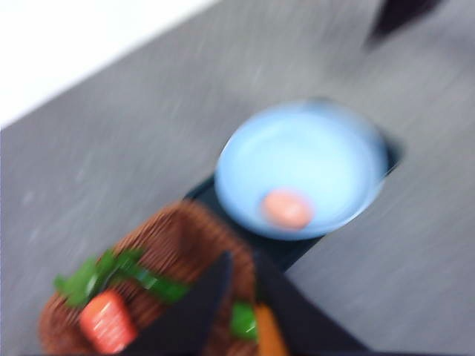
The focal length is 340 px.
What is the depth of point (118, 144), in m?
0.542
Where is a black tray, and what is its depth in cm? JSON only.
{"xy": [284, 252], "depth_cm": 39.2}
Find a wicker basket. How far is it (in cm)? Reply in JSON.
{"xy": [182, 239], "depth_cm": 39.6}
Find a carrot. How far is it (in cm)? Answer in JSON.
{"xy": [106, 324], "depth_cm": 31.4}
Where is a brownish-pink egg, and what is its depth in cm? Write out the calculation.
Position in the image: (287, 209)
Opposite edges: (264, 197), (310, 220)
Apparent size = √((310 - 264)² + (220 - 197)²) = 51 px
Actual size ≈ 6.1 cm
Depth = focal length × actual size / apparent size = 340 × 6.1 / 51 = 40.7 cm
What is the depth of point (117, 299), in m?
0.331
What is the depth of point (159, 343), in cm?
7.0
